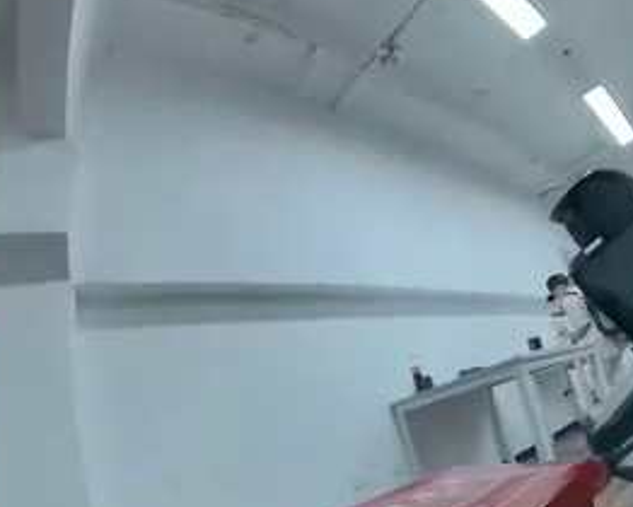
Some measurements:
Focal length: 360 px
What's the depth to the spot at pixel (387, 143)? ~301.4 centimeters
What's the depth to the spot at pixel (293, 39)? ~260.6 centimeters
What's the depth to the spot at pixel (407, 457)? ~190.4 centimeters
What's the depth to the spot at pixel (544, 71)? ~300.2 centimeters
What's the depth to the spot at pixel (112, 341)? ~166.2 centimeters
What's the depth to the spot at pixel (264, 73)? ~272.7 centimeters
